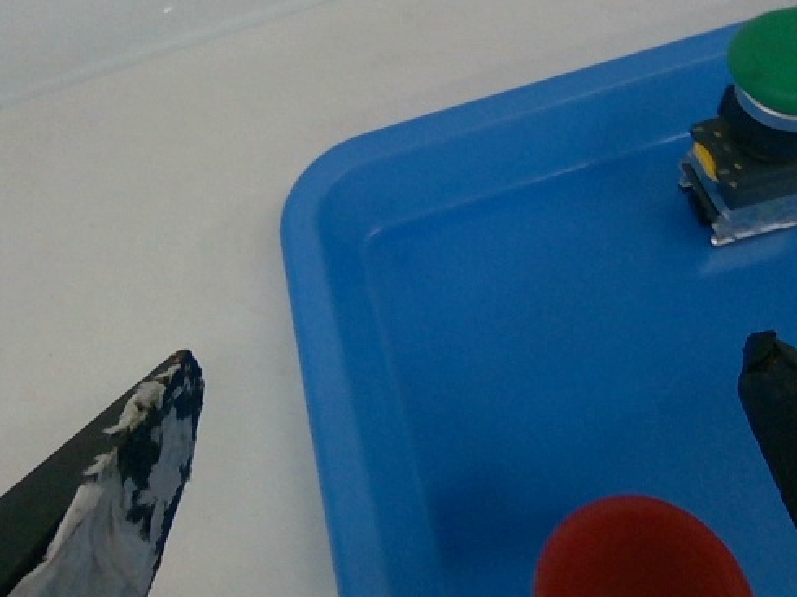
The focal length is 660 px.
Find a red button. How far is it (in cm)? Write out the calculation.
Location: (641, 552)
Endpoints: (545, 545), (726, 545)
Apparent size = 726 - 545 = 181 px
Physical size ≈ 3.1 cm
Depth = focal length × physical size / apparent size = 660 × 3.1 / 181 = 11.3 cm
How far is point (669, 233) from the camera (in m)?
0.228
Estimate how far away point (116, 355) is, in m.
0.237
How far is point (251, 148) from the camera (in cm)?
28.6
